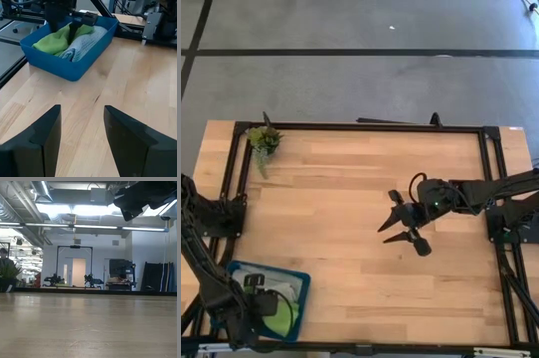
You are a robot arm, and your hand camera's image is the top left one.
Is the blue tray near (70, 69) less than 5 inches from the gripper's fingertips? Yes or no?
no

